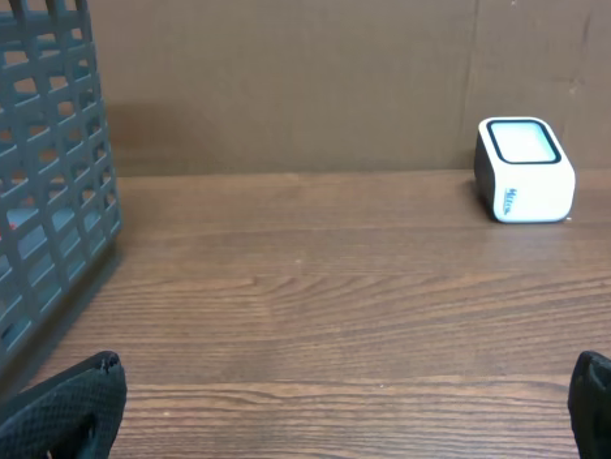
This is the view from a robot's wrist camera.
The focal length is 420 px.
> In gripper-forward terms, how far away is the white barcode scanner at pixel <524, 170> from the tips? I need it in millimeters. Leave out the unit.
373
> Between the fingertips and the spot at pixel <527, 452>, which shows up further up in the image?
the fingertips
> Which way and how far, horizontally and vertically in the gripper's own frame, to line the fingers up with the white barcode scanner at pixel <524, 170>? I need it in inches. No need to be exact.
8 to the right and 3 down
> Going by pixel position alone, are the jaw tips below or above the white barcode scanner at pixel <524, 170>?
below
